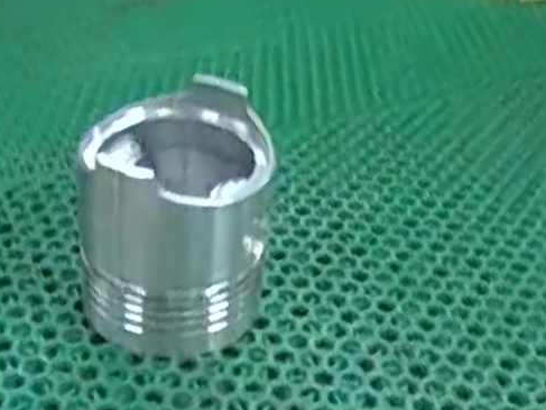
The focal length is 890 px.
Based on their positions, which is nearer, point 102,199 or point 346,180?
point 102,199

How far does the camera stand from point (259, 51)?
0.657 meters

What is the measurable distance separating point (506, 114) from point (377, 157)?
0.119m

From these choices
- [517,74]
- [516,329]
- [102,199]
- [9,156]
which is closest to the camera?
[102,199]

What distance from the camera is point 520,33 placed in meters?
0.726

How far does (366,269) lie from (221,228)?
0.393ft

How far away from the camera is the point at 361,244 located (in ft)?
1.569

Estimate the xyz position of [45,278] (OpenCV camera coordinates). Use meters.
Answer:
(-0.112, 0.036, 0.434)

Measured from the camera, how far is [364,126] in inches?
22.61

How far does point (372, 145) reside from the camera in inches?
22.07

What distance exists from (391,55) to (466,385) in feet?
1.061

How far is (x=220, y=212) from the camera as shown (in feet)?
1.187

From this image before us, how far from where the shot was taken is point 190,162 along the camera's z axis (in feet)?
1.402

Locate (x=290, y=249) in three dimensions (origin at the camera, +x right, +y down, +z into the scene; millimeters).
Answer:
(9, 23, 468)

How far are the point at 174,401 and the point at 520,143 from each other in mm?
309

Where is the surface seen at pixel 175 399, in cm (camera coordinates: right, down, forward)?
(-4.1, 8.2, 38.0)

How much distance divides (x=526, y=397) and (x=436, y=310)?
0.060m

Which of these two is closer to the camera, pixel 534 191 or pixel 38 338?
pixel 38 338

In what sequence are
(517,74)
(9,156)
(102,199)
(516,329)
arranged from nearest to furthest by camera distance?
1. (102,199)
2. (516,329)
3. (9,156)
4. (517,74)

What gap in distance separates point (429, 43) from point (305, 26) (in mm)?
97

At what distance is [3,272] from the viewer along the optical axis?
1.420 feet

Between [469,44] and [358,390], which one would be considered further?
[469,44]

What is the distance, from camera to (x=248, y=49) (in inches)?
25.88
